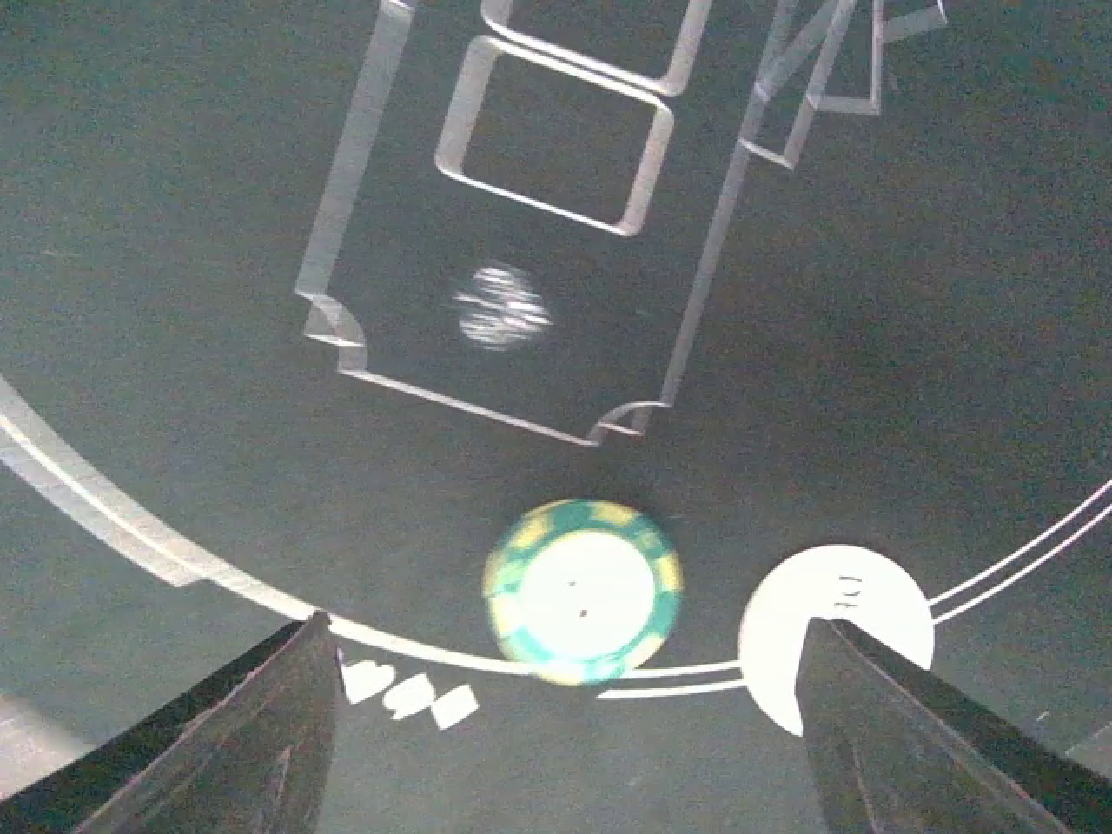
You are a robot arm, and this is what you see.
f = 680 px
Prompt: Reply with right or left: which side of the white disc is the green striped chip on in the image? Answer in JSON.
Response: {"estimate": "left"}

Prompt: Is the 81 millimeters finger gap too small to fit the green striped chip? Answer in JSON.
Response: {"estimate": false}

